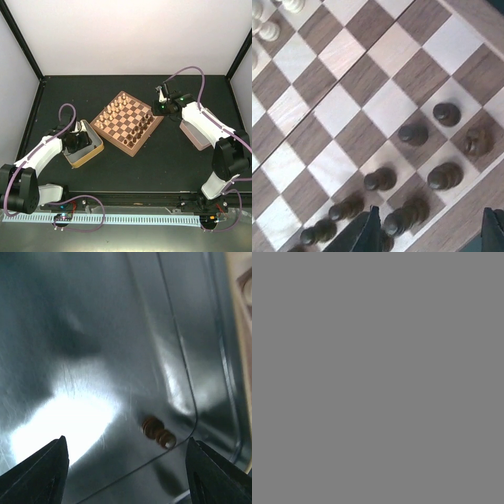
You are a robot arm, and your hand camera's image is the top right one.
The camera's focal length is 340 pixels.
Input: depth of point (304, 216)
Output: 25.8 cm
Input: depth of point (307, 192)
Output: 25.9 cm
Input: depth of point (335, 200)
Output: 24.9 cm
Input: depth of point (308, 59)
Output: 26.7 cm
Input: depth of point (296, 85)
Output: 27.0 cm
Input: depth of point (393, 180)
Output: 23.0 cm
